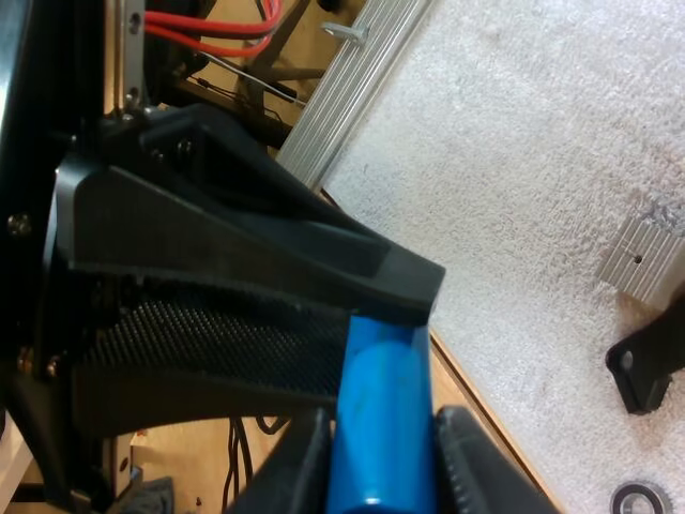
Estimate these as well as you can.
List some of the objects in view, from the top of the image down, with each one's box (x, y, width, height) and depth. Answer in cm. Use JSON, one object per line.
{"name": "ribbed metal block", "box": [277, 0, 155, 190], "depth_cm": 64.9}
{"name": "ribbed metal block", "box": [597, 218, 88, 91], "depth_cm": 36.0}
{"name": "black plastic bracket", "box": [606, 297, 79, 117], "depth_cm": 36.4}

